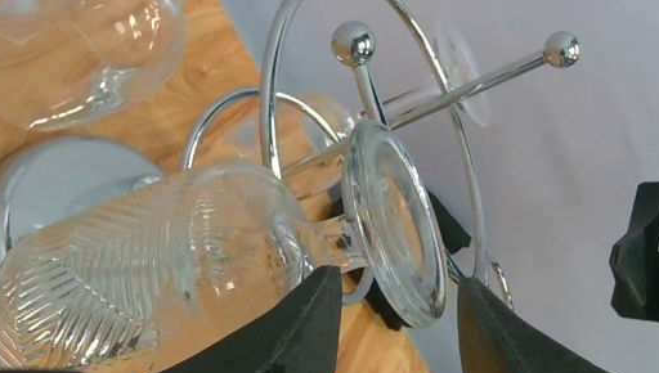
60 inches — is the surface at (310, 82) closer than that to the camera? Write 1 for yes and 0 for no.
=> 1
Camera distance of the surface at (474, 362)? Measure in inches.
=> Close to 4 inches.
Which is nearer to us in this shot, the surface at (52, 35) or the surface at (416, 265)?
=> The surface at (416, 265) is nearer.
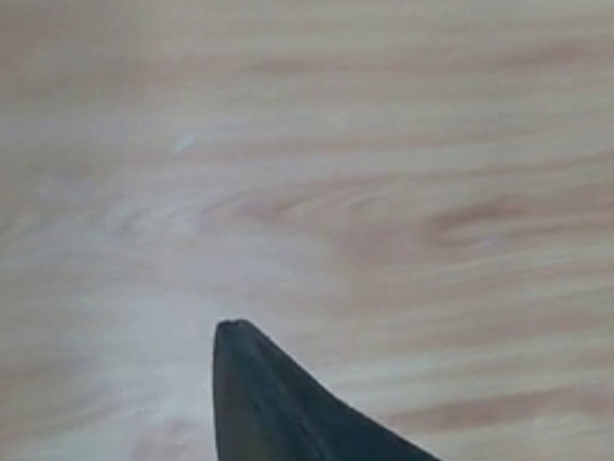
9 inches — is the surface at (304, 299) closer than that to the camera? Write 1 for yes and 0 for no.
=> 0
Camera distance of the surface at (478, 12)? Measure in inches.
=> Close to 20 inches.
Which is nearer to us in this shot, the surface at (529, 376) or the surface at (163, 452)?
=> The surface at (163, 452) is nearer.
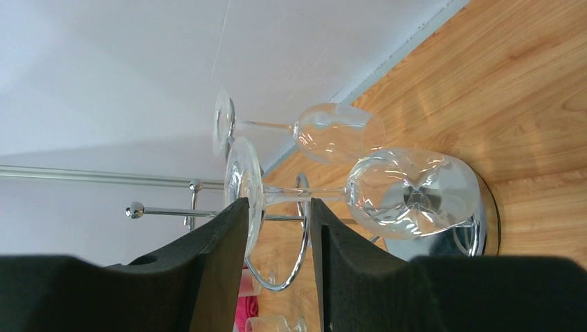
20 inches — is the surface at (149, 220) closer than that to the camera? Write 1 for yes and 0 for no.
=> 0
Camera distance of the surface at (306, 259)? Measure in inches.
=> Close to 25 inches.
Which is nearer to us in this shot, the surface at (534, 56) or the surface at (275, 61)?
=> The surface at (534, 56) is nearer.
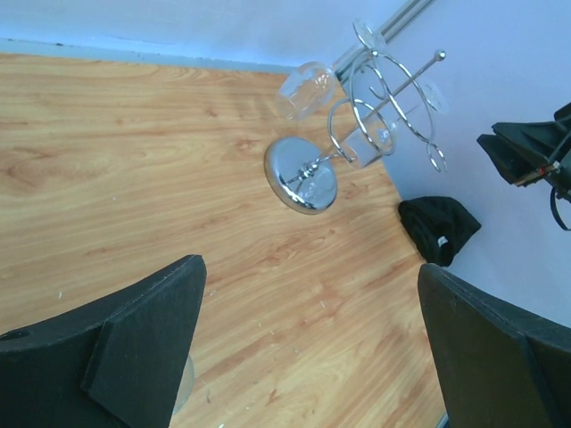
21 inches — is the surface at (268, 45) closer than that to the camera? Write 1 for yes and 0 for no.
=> 0
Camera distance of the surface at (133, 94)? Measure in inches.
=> Close to 22 inches.
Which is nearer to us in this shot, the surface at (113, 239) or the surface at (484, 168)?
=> The surface at (113, 239) is nearer.
